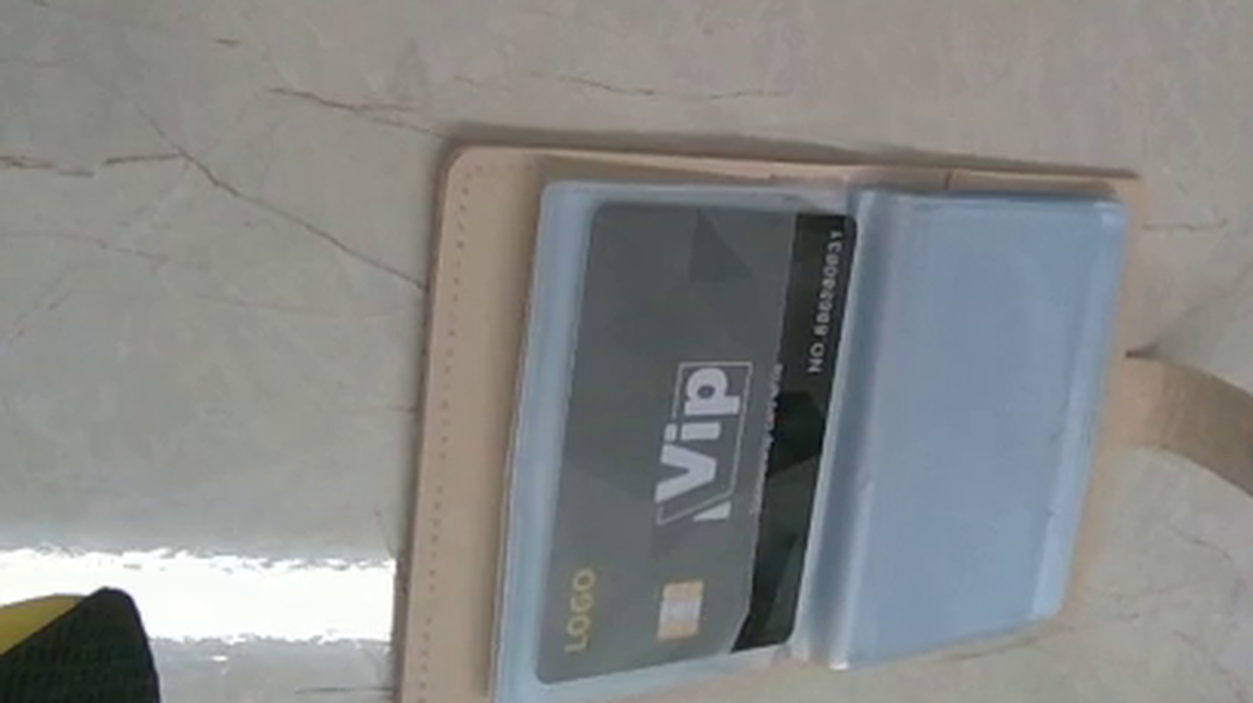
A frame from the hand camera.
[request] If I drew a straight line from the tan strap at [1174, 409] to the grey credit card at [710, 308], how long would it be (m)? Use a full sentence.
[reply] A straight line from the tan strap at [1174, 409] to the grey credit card at [710, 308] would be 0.13 m long.
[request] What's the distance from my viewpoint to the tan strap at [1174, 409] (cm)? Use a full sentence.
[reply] The depth of the tan strap at [1174, 409] is 28 cm.
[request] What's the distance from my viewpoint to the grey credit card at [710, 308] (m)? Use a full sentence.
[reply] The range from the camera to the grey credit card at [710, 308] is 0.21 m.
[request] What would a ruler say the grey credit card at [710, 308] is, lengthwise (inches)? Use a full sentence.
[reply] At its longest, the grey credit card at [710, 308] measures roughly 3 in.
